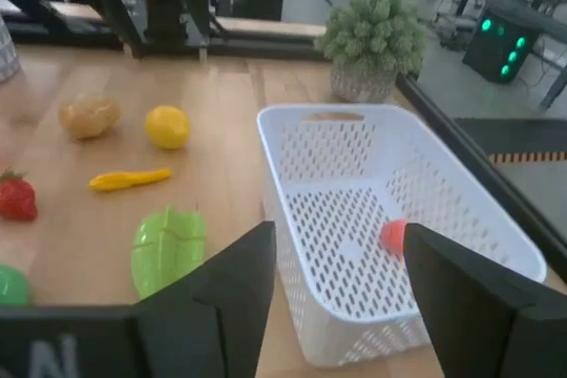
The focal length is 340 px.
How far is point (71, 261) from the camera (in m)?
0.250
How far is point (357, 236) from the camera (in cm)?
31.0
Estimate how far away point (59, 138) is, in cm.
34.6
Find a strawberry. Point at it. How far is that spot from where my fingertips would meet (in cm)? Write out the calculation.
Where the fingertips would meet: pixel (339, 245), depth ≈ 10.9 cm
Strawberry: pixel (9, 196), depth ≈ 25.4 cm
Ahead = object depth - fingertip depth = 25.4 - 10.9 = 14.5 cm
Right of the fingertips ≈ -23.3 cm
Down from the fingertips ≈ -1.1 cm
Straight-line distance = sqrt(ahead^2 + right^2 + down^2) = sqrt(14.5^2 + (-23.3)^2 + (-1.1)^2) = 27.5 cm
